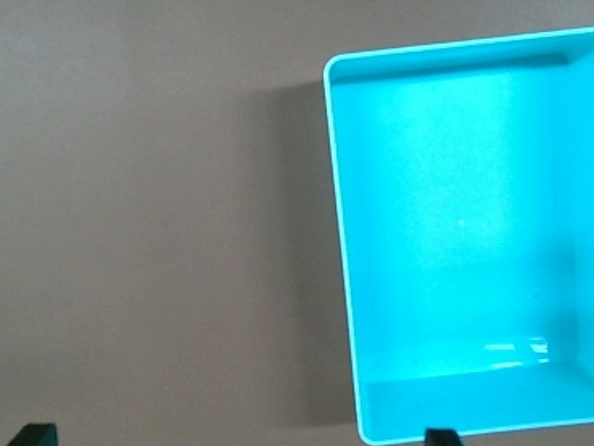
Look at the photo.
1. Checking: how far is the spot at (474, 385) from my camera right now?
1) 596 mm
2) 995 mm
1) 596 mm
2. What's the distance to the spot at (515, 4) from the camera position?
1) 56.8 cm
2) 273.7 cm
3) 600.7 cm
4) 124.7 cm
1) 56.8 cm
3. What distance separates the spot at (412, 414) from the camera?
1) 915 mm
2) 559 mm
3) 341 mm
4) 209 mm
2) 559 mm
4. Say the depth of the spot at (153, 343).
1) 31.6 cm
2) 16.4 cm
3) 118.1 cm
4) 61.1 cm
4) 61.1 cm
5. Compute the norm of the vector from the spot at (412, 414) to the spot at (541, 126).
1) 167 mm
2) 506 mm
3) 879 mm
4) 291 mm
4) 291 mm
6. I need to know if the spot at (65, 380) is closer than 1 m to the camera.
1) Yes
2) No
1) Yes
